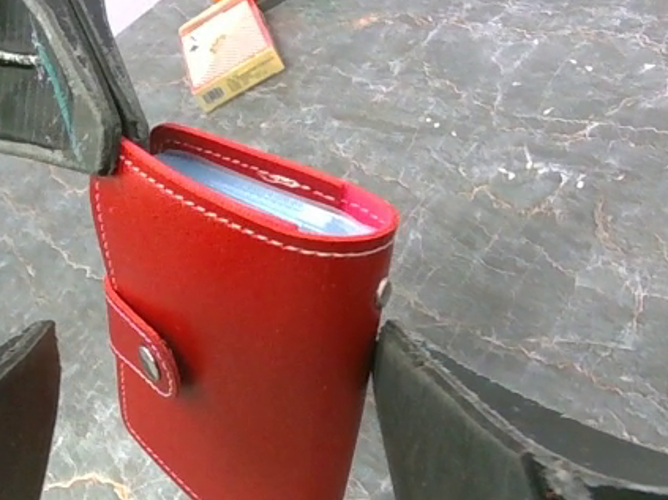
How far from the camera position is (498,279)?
0.307 m

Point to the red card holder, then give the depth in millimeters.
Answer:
(250, 396), 145 millimeters

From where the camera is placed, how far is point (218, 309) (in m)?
0.140

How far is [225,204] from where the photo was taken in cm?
12.8

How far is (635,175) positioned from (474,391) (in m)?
0.240

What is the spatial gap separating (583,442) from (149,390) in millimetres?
115

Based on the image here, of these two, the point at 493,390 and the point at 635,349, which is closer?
the point at 493,390

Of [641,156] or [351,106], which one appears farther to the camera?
[351,106]

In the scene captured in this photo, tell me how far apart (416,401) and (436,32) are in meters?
0.360

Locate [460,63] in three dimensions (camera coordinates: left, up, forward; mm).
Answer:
(-70, 107, 408)

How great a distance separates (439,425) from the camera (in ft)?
0.351

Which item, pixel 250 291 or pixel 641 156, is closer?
pixel 250 291

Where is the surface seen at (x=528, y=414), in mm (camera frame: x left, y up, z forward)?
(-26, -22, 98)

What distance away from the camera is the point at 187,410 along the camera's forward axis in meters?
0.163

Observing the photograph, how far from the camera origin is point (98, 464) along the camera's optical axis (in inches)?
12.70

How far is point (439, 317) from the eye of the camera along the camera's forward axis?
30.6 centimetres

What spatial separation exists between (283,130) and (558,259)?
200 mm

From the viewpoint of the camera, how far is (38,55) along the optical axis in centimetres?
15.6
